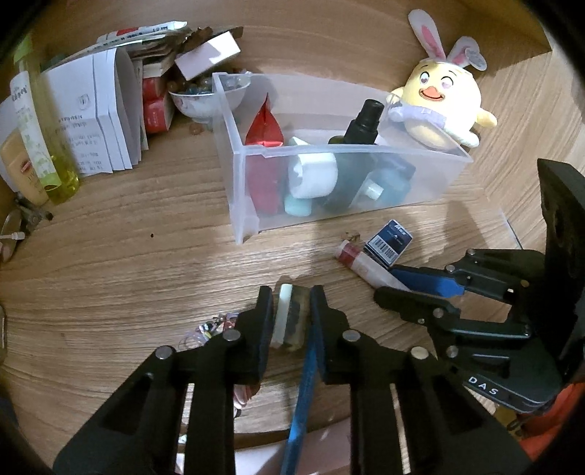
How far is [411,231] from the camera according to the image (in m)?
0.200

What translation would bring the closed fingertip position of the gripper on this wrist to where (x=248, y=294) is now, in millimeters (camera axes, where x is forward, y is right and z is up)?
(9, -28, -3)

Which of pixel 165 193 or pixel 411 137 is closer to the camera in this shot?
pixel 165 193

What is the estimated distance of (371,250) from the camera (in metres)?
0.169

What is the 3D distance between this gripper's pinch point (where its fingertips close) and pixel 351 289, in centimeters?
4.8

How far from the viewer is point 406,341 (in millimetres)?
134

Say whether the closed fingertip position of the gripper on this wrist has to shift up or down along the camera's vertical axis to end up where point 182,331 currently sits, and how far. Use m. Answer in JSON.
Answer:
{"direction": "down", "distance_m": 0.023}

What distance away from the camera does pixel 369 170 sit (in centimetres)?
14.5

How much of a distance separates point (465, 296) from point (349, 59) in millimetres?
388

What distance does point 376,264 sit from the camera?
15.2 cm

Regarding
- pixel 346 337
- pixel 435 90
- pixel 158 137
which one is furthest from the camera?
pixel 435 90

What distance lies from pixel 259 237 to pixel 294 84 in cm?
18.3

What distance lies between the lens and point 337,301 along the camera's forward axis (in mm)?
147

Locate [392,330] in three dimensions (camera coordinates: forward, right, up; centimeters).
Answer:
(13.9, 7.1, -6.7)

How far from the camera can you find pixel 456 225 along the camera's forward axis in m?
0.223

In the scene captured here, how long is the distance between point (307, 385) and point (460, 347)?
8.4cm

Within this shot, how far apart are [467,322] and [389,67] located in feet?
1.437

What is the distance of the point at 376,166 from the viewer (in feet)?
0.474

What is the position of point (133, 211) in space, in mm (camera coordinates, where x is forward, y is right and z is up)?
(159, -138, 22)

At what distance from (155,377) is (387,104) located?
0.379 m

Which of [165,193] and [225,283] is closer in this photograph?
[225,283]

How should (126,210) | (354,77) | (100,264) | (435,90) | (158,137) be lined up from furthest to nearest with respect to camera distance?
1. (354,77)
2. (435,90)
3. (158,137)
4. (126,210)
5. (100,264)

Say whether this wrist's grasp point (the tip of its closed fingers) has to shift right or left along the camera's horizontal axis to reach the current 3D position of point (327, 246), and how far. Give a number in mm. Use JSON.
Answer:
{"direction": "right", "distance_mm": 27}

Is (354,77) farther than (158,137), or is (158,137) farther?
(354,77)

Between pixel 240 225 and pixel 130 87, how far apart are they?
17.7 cm

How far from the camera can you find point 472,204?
26.6 cm

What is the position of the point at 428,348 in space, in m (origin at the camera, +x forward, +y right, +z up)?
(0.132, 0.103, -0.085)
